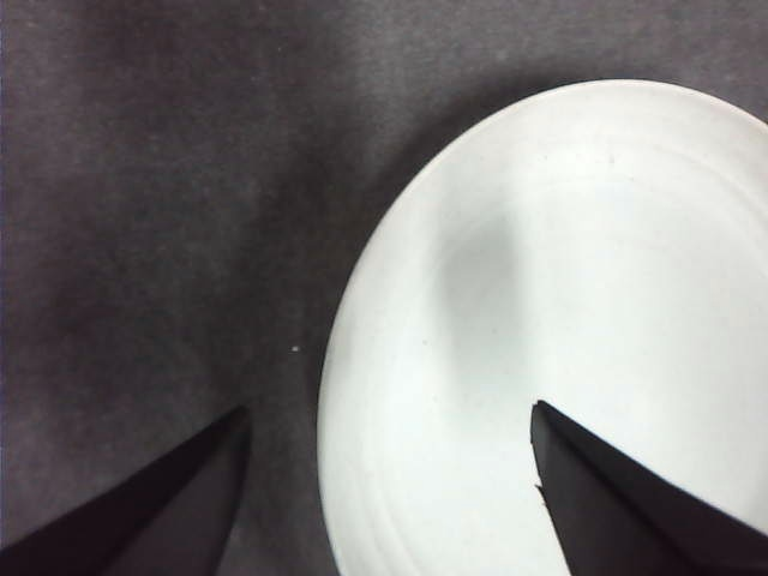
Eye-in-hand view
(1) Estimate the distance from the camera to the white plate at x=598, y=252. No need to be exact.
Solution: 194 millimeters.
